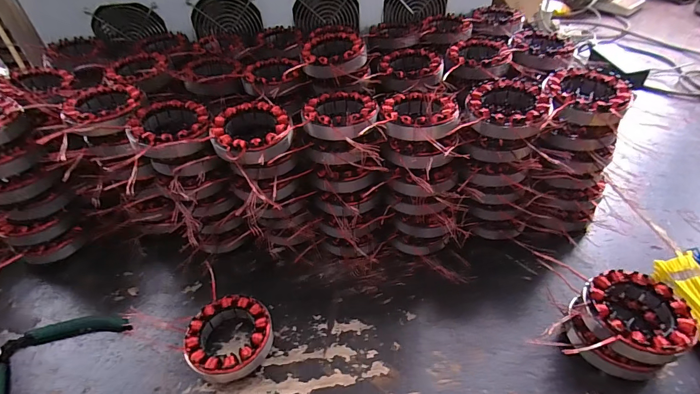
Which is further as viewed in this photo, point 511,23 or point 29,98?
point 511,23

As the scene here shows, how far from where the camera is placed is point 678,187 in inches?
21.53

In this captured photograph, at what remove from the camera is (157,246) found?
1.614 ft

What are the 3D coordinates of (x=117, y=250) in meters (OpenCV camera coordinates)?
(-0.307, 0.070, 0.475)

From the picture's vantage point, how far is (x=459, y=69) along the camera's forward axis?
0.497 meters

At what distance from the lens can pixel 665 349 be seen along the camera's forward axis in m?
0.308

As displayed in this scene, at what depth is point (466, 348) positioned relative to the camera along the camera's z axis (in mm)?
383

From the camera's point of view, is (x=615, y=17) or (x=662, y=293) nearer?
(x=662, y=293)

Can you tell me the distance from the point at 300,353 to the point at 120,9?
0.596 m

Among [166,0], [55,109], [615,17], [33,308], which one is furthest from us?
[615,17]

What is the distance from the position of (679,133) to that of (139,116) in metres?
0.880

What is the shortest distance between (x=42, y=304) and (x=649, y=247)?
759 mm

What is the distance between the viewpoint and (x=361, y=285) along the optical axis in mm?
447

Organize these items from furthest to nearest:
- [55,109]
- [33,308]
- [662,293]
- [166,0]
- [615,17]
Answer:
[615,17], [166,0], [33,308], [55,109], [662,293]

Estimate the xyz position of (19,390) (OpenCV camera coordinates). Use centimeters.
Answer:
(-32.8, 19.2, 35.7)

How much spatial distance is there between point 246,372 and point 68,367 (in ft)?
0.619

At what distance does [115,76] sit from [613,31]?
121.6cm

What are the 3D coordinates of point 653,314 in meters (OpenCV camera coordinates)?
(0.303, 0.118, 0.359)

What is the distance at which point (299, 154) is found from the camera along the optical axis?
0.423 meters

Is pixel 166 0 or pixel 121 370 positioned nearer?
pixel 121 370

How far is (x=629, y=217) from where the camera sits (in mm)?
506

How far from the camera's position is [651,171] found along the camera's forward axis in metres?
0.572

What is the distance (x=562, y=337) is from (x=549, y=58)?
13.46 inches
